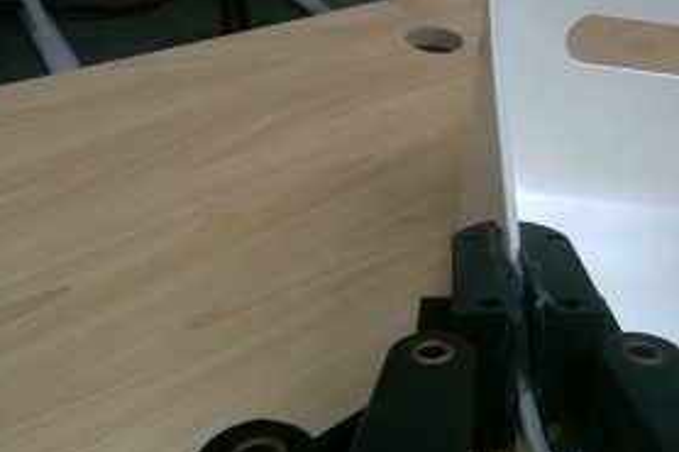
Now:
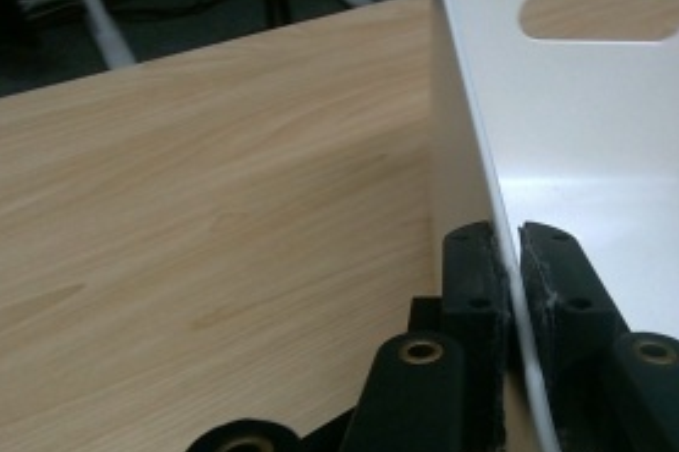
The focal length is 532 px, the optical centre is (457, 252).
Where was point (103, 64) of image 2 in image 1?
[42, 63]
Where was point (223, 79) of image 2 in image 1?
[199, 79]
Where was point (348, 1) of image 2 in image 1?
[303, 5]
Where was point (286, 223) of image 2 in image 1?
[277, 223]
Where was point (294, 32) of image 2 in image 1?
[269, 34]
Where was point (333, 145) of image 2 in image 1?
[318, 146]
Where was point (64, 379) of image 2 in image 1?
[57, 383]
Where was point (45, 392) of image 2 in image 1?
[36, 396]
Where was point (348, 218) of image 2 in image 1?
[338, 218]
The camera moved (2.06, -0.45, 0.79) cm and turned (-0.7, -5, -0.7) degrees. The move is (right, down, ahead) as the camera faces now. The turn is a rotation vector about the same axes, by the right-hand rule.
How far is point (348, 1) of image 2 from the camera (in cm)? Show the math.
Match in image 1: (303, 5)
Lens distortion: small
Corrected for the turn = (303, 5) rotated by (0.7, 5, 0.7) degrees = (354, 1)
Disparity in x = 354 − 348 = 6 px, too small to triangulate
Depth by eye ≈ 176.7 cm
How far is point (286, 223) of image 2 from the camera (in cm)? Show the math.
Match in image 1: (277, 223)
Lens distortion: small
Corrected for the turn = (277, 223) rotated by (0.7, 5, 0.7) degrees = (328, 215)
Disparity in x = 328 − 286 = 42 px
Pixels from centre = 328 − 457 = -129 px
Depth = (focal length × move right − pixels from centre × move ahead) ÷ disparity = (532 × 2.06 − (-129) × 0.79) ÷ 42 = (1095.92 − (-101.91)) ÷ 42 = 1197.83 ÷ 42 = 28.5 cm
